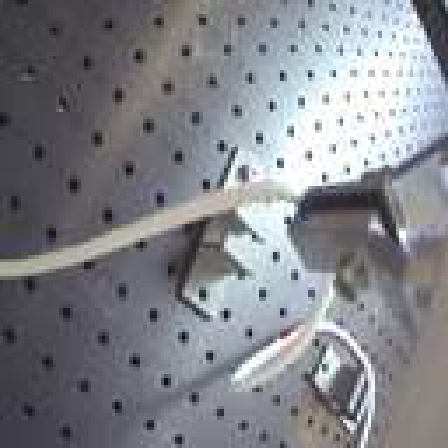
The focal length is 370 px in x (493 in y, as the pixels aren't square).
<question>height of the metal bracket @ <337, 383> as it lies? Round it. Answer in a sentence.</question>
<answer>As it sits, the metal bracket @ <337, 383> is 3 centimetres tall.</answer>
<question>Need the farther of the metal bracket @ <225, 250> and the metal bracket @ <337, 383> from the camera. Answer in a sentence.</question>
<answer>Of the metal bracket @ <225, 250> and the metal bracket @ <337, 383>, the one with the larger depth is the metal bracket @ <337, 383>.</answer>
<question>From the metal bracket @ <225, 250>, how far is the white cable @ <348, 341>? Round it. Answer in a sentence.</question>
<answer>The Euclidean distance from the metal bracket @ <225, 250> to the white cable @ <348, 341> measures 18 centimetres.</answer>
